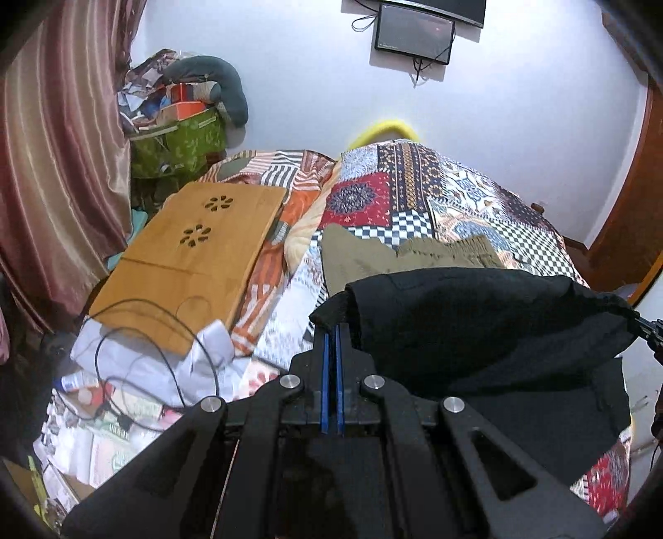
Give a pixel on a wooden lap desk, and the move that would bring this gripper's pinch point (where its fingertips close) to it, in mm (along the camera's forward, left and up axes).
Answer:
(195, 261), offset (329, 274, 46)

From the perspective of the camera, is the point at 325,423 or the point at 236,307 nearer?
the point at 325,423

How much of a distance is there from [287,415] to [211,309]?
1.258ft

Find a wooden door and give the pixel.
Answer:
[634,207]

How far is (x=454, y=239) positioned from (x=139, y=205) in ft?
5.836

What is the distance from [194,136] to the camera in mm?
1032

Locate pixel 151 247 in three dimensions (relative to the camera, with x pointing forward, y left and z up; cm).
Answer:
(47.1, 41.0, 4.5)

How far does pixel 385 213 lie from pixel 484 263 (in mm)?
238

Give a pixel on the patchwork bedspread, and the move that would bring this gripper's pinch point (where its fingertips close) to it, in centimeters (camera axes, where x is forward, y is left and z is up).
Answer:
[414, 195], offset (42.9, -19.4, 20.4)

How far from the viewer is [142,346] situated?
0.363 meters

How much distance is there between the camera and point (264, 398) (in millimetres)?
67

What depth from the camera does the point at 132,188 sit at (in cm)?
116.7

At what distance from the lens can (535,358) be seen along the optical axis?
14.1cm

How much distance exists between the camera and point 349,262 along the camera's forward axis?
0.383m

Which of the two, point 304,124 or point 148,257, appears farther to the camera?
point 304,124

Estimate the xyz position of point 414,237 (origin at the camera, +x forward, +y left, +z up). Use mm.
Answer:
(452, -151, 55)

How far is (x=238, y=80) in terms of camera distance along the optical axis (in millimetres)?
1079

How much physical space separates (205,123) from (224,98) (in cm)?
18.6

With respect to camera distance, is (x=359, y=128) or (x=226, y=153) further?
(x=226, y=153)

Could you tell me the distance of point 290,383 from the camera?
0.073 meters
